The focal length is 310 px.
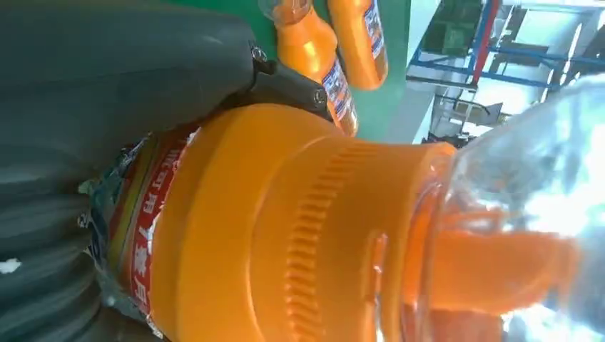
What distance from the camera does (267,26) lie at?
0.37 meters

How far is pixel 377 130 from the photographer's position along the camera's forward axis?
87.9 centimetres
